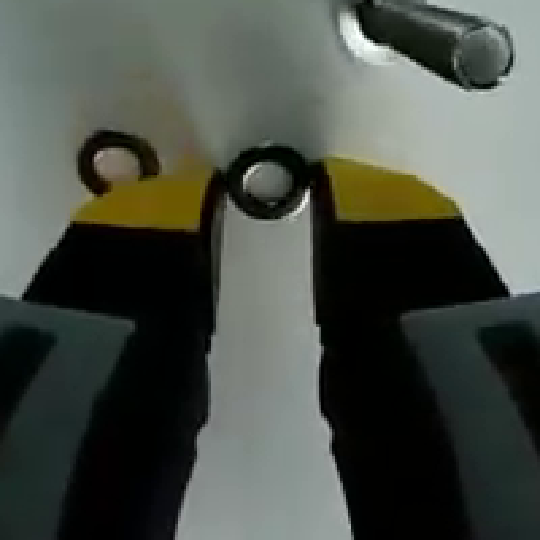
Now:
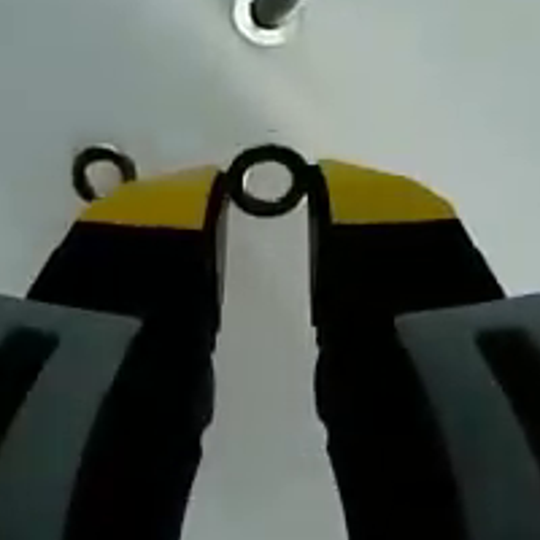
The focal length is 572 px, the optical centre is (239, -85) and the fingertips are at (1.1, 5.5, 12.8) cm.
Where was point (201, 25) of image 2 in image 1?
[280, 8]
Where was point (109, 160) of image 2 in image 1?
[123, 147]
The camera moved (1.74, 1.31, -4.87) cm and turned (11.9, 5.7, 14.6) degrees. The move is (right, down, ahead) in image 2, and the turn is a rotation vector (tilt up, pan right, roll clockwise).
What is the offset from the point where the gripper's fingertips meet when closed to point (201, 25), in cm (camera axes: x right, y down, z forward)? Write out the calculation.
Match in image 1: (280, 8)
Lens distortion: small
With the camera's turn undone = (280, 8) rotated by (-11.9, -5.7, -14.6) degrees = (263, 127)
Disparity in y = 127 − 25 = 102 px
Pixels from centre = 127 − (-85) = 212 px
Depth = (focal length × move down − pixels from centre × move ahead) ÷ disparity = (572 × 1.31 − 212 × (-4.87)) ÷ 102 = (749.32 − (-1032.44)) ÷ 102 = 1781.76 ÷ 102 = 17.5 cm
Right of the camera = (x − centre x) × depth ÷ focal length = (201 − 239) × 17.5 ÷ 572 = -1.2 cm
Down from the camera = (y − centre y) × depth ÷ focal length = (25 − (-85)) × 17.5 ÷ 572 = 3.4 cm
From the fingertips = (right, down, depth) − fingertips = (-1.2, 3.4, 17.5) − (1.1, 5.5, 12.8) = (-2.3, -2.1, 4.7) cm
If I closed now, would that point be between the fingertips? no
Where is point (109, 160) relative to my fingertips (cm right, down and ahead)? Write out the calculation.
Match in image 1: (123, 147)
Lens distortion: noticeable, but triangulation still works here
With the camera's turn undone = (123, 147) rotated by (-11.9, -5.7, -14.6) degrees = (133, 341)
Disparity in y = 341 − 160 = 181 px
Pixels from centre = 341 − (-85) = 426 px
Depth = (focal length × move down − pixels from centre × move ahead) ÷ disparity = (572 × 1.31 − 426 × (-4.87)) ÷ 181 = (749.32 − (-2074.62)) ÷ 181 = 2823.94 ÷ 181 = 15.6 cm
Right of the camera ≈ -3.9 cm
Down from the camera ≈ 7.3 cm
From the fingertips = (right, down, depth) − fingertips = (-3.9, 7.3, 15.6) − (1.1, 5.5, 12.8) = (-5.0, 1.8, 2.8) cm
If I closed now, would that point be between the fingertips? no
